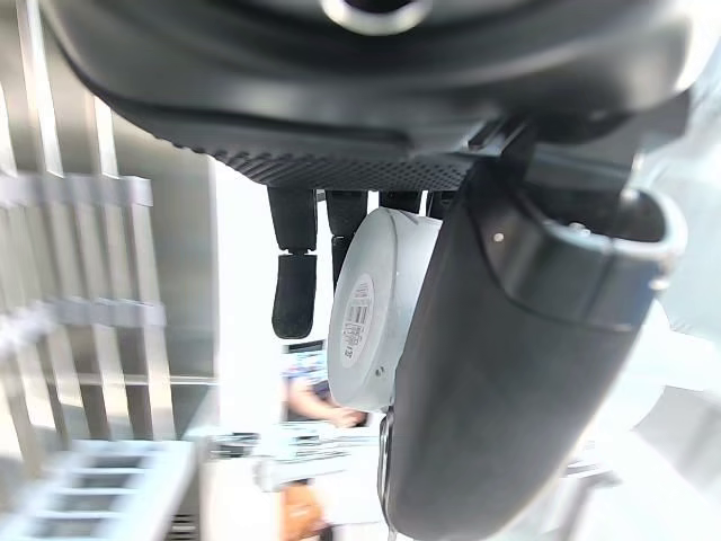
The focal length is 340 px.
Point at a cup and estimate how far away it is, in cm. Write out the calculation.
Location: (377, 306)
Endpoints: (345, 406), (401, 211)
Size in the image = √((401 − 345)² + (406 − 211)²) = 203 px
Physical size ≈ 6.3 cm
Depth = focal length × physical size ÷ size in the image = 340 × 6.3 ÷ 203 = 10.6 cm
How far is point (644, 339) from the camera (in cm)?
10.2
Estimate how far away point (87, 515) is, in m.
0.226
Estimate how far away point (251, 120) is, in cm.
4.9
